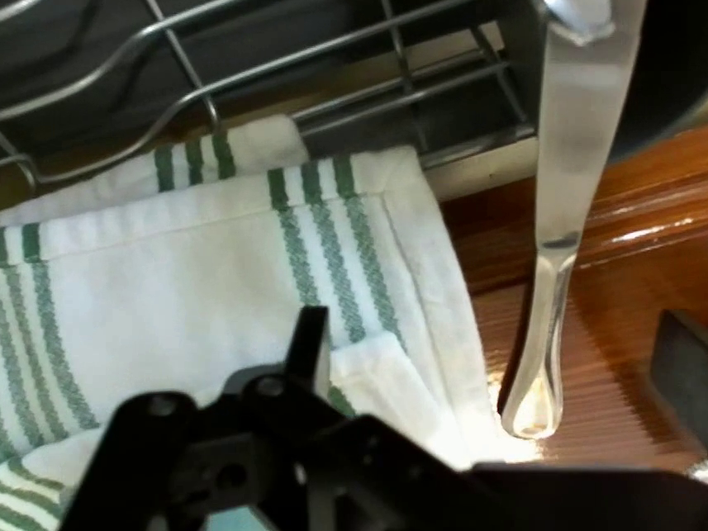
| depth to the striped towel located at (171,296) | 21cm |
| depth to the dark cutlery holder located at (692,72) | 16cm |
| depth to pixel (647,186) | 20cm |
